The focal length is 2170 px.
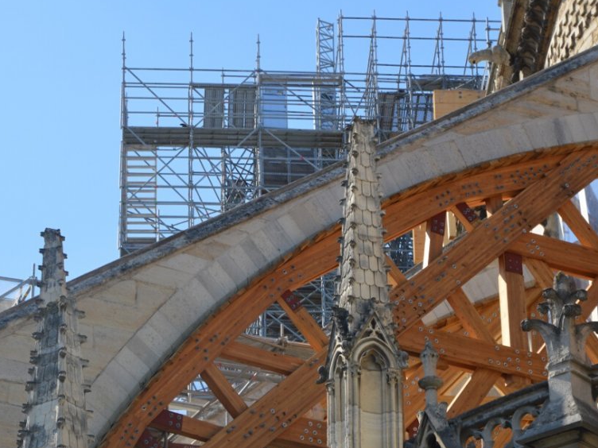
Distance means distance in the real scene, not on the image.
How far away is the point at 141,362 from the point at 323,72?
20.3m

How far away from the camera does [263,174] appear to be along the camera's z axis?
34.4 meters

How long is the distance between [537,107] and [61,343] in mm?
9956

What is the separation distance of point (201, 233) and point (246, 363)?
1203 mm

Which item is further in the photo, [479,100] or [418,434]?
[479,100]

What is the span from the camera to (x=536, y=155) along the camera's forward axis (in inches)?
821

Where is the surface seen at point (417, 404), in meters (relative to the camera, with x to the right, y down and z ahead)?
(1.05, 1.60, 19.22)

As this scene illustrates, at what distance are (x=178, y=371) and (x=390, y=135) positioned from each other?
17627mm

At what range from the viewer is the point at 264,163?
34891mm

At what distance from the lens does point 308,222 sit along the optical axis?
63.3 ft

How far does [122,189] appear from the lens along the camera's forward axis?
3546 cm

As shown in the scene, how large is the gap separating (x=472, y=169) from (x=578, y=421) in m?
6.97

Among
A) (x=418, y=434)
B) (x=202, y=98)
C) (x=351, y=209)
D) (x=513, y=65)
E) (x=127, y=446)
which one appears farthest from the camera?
(x=202, y=98)

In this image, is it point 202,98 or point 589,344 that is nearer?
point 589,344

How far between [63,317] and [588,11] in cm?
1279

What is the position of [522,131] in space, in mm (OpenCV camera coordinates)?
(2139, -886, 20774)

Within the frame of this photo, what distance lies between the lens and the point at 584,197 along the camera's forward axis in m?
23.9

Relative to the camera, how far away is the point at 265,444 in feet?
59.8

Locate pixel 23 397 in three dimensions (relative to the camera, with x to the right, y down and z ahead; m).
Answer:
(-2.20, 1.39, 17.30)

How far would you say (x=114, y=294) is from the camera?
18.2 metres

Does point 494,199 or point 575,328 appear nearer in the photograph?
point 575,328

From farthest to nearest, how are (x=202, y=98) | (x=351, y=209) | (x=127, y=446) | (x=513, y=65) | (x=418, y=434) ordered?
(x=202, y=98) → (x=513, y=65) → (x=127, y=446) → (x=418, y=434) → (x=351, y=209)

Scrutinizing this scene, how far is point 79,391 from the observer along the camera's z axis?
11.6m
